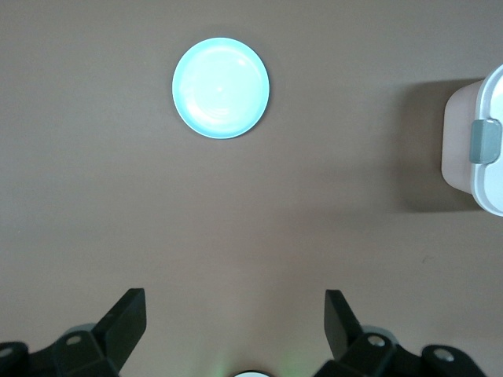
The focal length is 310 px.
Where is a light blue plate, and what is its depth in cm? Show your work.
Position in the image: (221, 88)
Endpoints: (220, 38), (220, 138)
Size in pixels = 138 - 38 = 100 px
True size ~ 18.6 cm
Distance from the camera = focal length * true size / size in pixels = 310 * 18.6 / 100 = 57.7 cm
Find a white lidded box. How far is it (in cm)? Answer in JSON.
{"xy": [481, 156], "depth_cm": 45.0}
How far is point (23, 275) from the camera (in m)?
0.682
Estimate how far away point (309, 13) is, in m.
0.566
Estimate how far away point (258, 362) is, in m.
0.701
